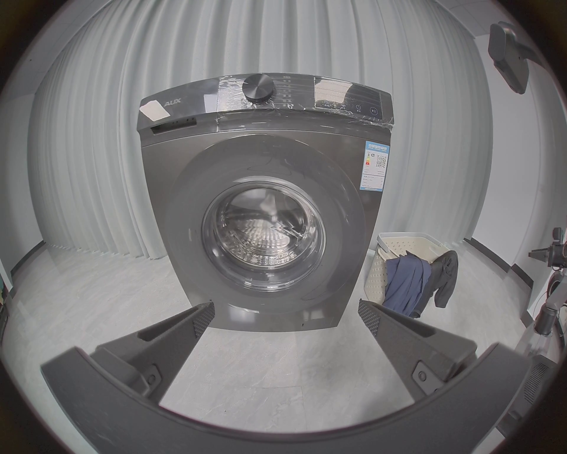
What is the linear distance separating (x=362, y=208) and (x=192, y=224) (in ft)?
1.226

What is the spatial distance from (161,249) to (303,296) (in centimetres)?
113.5

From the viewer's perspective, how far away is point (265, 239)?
1.433 feet

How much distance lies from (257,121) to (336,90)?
0.170 m

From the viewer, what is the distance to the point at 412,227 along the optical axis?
3.515 feet

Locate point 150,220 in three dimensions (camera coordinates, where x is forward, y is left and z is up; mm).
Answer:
(868, 929, 43)

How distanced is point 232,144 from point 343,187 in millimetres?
218

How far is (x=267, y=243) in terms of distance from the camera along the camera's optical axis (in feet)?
1.451

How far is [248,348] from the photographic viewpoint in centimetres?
51.1

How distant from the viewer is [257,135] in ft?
0.776

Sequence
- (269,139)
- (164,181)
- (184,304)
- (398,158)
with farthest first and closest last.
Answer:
(398,158) > (184,304) > (164,181) > (269,139)

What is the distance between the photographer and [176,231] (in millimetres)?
324

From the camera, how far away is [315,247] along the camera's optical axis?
37.7cm

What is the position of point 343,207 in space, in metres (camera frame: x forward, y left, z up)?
(0.299, -0.121, 0.040)

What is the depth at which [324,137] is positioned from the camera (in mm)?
273

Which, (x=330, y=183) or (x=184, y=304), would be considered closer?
(x=330, y=183)

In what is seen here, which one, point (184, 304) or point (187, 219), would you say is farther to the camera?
point (184, 304)

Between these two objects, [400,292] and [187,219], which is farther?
[400,292]

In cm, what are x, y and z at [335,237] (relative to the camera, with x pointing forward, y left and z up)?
(33.8, -11.8, -2.3)

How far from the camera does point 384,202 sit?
0.955 m

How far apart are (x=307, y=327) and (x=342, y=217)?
1.661 ft

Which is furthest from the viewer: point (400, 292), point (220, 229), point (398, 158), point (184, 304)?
point (398, 158)

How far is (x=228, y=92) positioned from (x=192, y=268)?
42.3 centimetres
